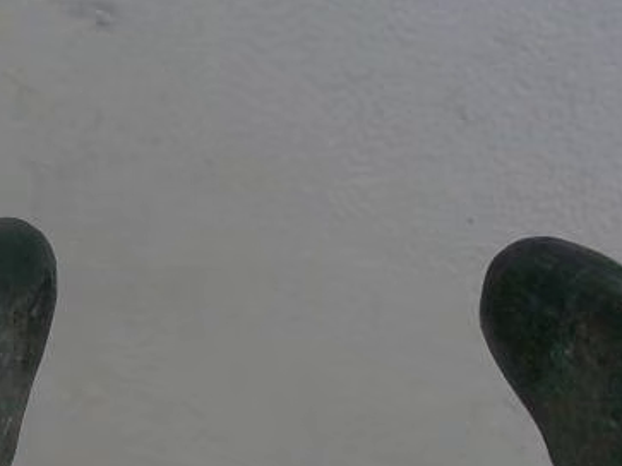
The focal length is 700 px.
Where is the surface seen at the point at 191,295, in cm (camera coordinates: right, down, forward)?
(-7.6, 4.0, 43.3)

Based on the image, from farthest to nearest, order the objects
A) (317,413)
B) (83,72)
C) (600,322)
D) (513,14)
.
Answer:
(317,413) → (83,72) → (513,14) → (600,322)

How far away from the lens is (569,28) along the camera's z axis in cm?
30.0

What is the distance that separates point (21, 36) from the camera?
35.4 cm

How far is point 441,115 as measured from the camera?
333mm

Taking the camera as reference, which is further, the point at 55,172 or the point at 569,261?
the point at 55,172

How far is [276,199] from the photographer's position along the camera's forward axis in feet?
1.245

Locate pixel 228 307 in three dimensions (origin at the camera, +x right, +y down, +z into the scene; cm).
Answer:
(-5.2, 4.7, 43.2)

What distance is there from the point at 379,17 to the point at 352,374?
222mm

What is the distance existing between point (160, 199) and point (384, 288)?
0.137 metres

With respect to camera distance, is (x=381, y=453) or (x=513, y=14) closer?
(x=513, y=14)

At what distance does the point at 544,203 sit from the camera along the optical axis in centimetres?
34.8

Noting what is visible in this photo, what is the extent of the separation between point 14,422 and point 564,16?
279mm

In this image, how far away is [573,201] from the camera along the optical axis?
0.344 metres

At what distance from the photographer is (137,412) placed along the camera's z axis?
512 mm

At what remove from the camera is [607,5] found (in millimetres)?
293

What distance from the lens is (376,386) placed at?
440mm

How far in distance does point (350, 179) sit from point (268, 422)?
20.4 centimetres

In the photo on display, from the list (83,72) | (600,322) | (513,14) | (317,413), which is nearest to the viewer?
(600,322)

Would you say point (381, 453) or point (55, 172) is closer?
point (55, 172)

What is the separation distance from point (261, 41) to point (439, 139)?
9.7 cm

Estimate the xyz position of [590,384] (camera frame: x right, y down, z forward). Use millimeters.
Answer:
(31, 17, 84)

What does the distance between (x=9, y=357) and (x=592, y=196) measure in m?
0.310
